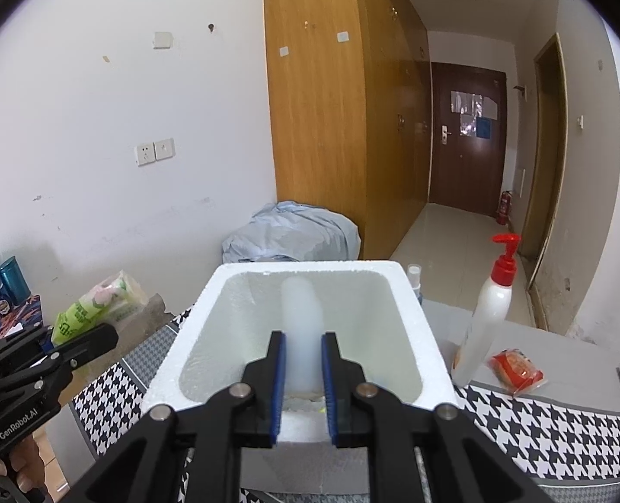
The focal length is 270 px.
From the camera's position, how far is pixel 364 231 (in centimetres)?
145.4

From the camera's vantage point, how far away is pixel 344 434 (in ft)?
0.199

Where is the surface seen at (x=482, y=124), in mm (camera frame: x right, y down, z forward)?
(2247, -1701, 2633)

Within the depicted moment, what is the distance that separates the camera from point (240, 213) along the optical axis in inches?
56.21

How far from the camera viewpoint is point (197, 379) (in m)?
0.153

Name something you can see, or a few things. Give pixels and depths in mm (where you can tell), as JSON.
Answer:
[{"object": "houndstooth cloth", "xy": [542, 427]}, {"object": "pale translucent cylinder", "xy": [300, 314], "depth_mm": 127}]

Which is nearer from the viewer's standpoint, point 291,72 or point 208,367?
point 208,367

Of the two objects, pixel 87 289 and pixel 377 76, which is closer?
pixel 87 289

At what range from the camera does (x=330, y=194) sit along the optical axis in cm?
146.4

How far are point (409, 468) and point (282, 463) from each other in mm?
109

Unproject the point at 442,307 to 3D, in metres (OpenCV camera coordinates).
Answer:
(0.235, 0.095, 0.419)

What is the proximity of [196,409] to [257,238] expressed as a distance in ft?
4.122

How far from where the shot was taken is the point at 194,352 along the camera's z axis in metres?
0.158

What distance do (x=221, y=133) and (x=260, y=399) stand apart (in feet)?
4.409

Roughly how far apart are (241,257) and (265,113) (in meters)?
0.853

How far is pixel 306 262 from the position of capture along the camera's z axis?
0.835ft

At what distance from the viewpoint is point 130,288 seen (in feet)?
0.444

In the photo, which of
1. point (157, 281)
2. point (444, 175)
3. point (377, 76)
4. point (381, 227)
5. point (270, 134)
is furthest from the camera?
point (444, 175)
